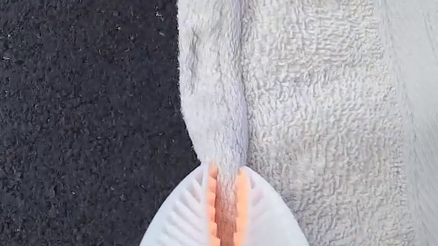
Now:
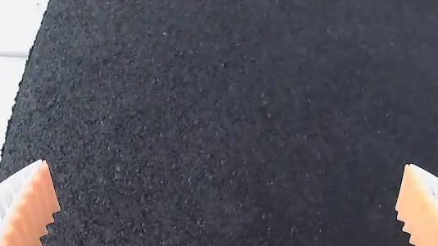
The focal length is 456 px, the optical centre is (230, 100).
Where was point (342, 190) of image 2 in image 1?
out of view
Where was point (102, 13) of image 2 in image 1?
out of view
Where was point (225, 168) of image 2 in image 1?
out of view
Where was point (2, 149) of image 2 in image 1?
out of view
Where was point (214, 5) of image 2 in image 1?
out of view
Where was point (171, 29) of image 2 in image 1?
out of view
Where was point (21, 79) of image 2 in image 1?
out of view
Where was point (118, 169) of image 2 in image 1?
out of view
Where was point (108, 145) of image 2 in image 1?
out of view
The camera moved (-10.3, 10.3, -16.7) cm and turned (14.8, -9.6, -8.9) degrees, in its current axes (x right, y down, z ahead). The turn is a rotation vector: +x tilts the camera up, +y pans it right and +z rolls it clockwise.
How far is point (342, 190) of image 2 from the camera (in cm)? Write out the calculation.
In image 1: out of view, so can't triangulate
Depth by eye ≈ 20.8 cm
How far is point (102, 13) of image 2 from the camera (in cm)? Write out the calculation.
In image 1: out of view, so can't triangulate
Depth by eye ≈ 25.1 cm
